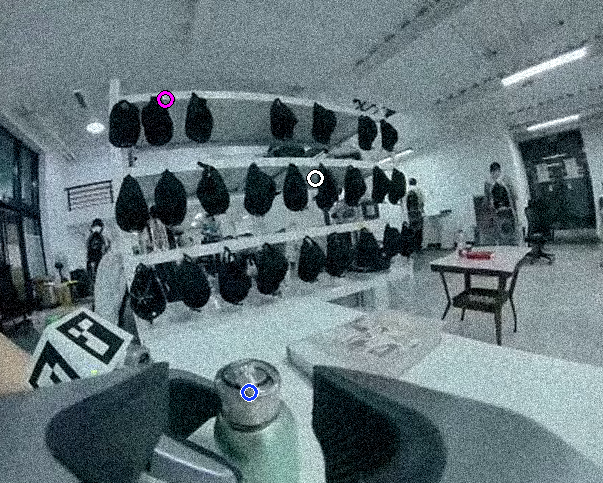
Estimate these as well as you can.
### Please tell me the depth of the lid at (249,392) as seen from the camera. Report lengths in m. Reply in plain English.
It's about 0.129 m away.

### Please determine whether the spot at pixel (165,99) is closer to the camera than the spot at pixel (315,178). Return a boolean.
True

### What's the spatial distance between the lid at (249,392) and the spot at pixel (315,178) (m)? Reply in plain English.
My estimate is 1.571 m.

